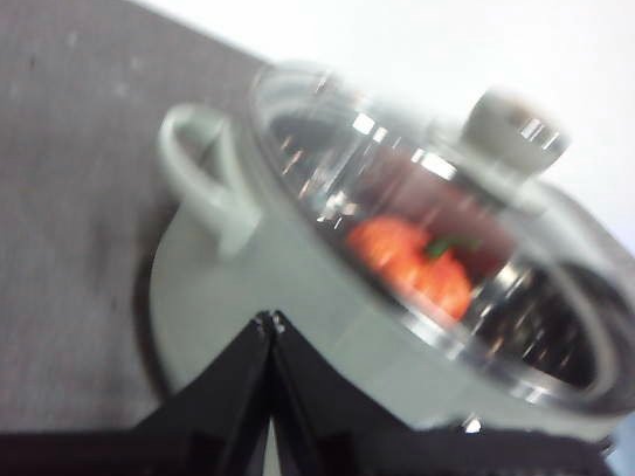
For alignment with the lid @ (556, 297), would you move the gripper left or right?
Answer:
right
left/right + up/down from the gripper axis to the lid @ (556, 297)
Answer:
right by 17.2 cm; down by 8.4 cm
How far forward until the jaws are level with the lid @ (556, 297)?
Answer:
17.0 cm
